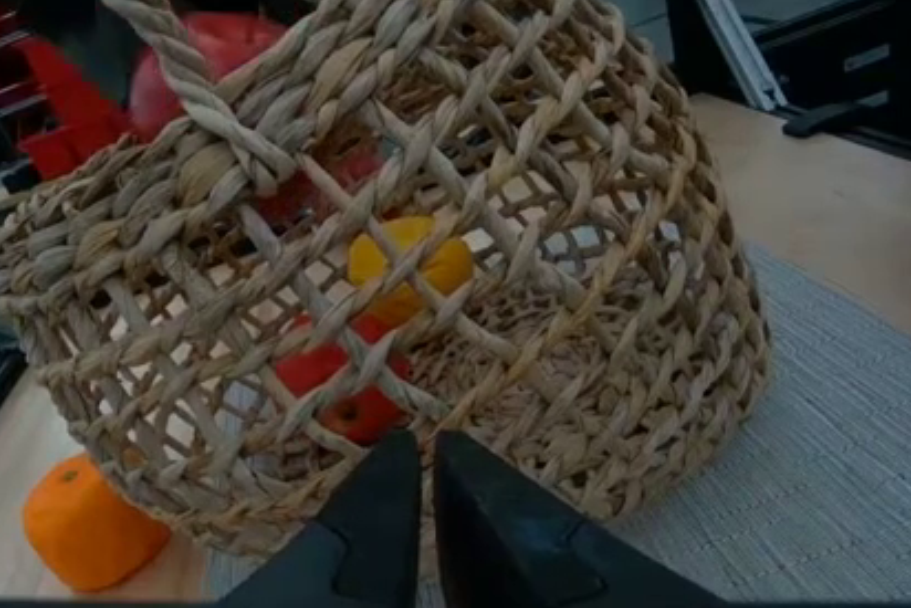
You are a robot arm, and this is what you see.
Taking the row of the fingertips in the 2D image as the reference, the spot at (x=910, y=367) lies above it.
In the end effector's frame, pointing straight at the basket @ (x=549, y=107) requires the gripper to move up.
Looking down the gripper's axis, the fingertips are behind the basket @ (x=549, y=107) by 8.9 centimeters.
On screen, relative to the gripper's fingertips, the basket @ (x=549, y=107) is higher.
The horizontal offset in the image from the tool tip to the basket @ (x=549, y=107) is 3.3 centimeters right.
